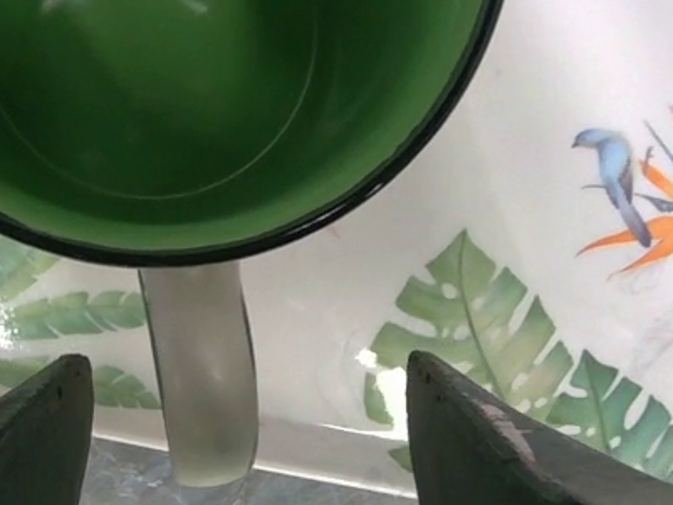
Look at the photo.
### depth check: the leaf tray seen at (606, 59) beyond point (32, 31)?
yes

### Please report the distance between the lens and point (531, 321).
Approximately 0.240 metres.

### Find the distance between point (646, 317) and the camera.
Point (646, 317) sits about 0.252 metres away.

